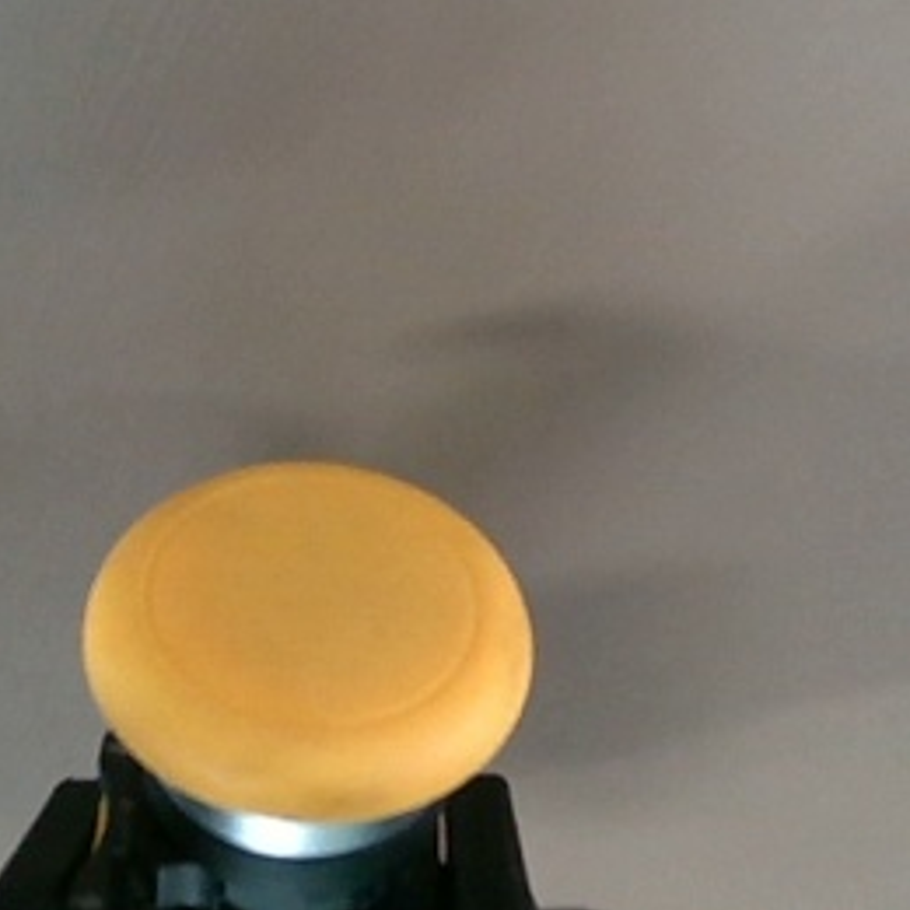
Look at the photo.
required jaw opening for the orange-yellow cap near (306,652) ... 40 mm
the orange-yellow cap near (306,652) camera range ... 118 mm
